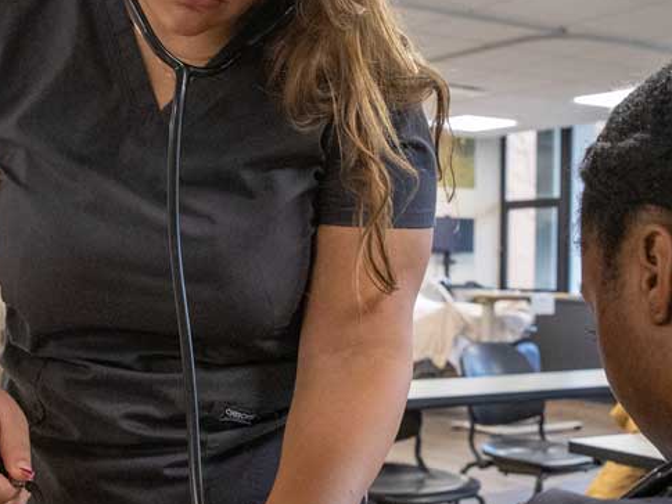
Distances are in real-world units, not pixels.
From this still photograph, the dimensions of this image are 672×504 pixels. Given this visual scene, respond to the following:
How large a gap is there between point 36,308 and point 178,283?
0.49ft

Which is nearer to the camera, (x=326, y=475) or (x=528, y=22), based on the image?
(x=326, y=475)

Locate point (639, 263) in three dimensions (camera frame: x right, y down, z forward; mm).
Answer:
(183, 7, 674)

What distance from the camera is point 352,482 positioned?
884mm

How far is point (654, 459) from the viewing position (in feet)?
8.54

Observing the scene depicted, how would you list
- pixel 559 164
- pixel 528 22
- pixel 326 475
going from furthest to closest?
pixel 559 164, pixel 528 22, pixel 326 475

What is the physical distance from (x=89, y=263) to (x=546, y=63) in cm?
703

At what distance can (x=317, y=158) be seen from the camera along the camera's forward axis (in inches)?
37.3

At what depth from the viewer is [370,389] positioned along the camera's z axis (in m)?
0.93

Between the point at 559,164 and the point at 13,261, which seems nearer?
the point at 13,261

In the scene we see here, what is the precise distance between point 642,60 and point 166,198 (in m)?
6.85

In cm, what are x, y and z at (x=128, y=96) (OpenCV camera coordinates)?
(-18, -13, 93)

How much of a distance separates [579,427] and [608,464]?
4608 millimetres

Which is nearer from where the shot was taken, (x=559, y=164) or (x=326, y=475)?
(x=326, y=475)

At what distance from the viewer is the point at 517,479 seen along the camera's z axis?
5785 millimetres

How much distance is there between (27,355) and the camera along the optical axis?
99cm

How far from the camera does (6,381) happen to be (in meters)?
1.05

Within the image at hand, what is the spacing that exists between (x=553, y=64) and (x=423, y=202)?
694 cm

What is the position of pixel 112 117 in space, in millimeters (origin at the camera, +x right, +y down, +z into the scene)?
(-187, -113, 929)

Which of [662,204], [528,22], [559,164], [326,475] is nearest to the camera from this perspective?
[662,204]

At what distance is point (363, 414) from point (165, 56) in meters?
0.34

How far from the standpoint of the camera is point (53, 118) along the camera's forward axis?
929 mm

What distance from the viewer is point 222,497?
936mm
